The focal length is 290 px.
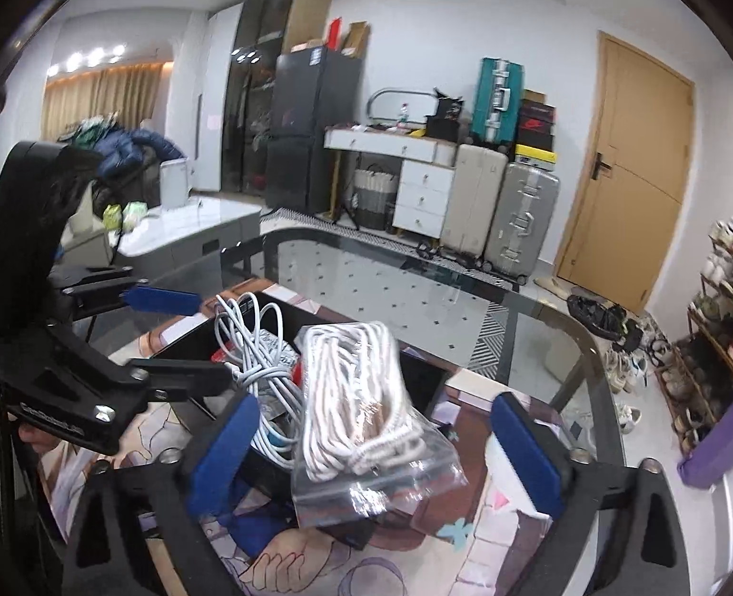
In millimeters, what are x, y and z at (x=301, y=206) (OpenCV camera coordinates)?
(-538, -756, 2286)

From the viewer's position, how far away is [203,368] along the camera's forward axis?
0.120m

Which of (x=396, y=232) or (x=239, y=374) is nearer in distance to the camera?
(x=239, y=374)

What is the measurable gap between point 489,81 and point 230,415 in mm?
2011

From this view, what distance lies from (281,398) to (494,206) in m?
1.801

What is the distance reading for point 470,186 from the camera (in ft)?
5.403

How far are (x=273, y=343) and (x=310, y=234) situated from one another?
0.469m

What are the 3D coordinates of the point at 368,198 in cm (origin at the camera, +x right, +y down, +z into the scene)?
(1.3, -74.2, 210.2)

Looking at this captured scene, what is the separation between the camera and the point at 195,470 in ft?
0.184

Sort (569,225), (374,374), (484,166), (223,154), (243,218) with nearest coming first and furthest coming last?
(374,374)
(243,218)
(484,166)
(569,225)
(223,154)

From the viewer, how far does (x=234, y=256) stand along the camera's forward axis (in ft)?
1.743

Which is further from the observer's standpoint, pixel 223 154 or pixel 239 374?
pixel 223 154

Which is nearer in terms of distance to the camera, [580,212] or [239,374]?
[239,374]

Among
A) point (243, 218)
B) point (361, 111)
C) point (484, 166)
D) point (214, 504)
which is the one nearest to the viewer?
point (214, 504)

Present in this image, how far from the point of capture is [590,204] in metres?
1.626

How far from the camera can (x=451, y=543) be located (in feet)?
0.460

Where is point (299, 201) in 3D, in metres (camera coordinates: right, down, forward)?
(-0.554, -0.799, 2.275)

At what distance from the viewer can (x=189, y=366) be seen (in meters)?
0.115

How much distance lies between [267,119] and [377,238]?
1.552 meters

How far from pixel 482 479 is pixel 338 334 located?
163 mm

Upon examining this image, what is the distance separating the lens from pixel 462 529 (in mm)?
150

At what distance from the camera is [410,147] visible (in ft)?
5.669

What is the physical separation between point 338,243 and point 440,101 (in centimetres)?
156.7
